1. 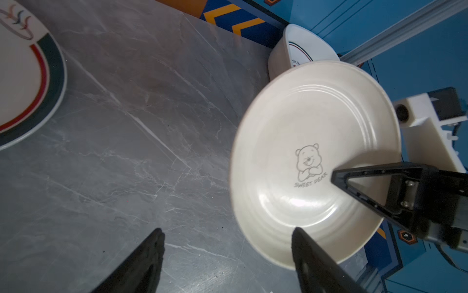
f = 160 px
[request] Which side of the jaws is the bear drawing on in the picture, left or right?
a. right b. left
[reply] a. right
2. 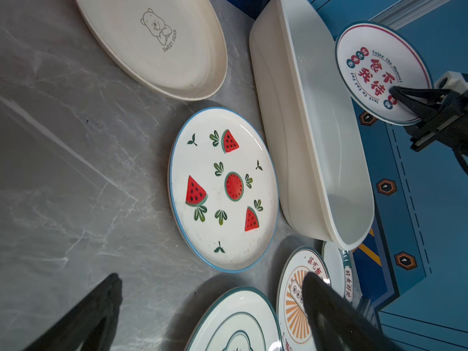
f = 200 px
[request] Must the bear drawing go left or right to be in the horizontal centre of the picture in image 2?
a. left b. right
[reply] b. right
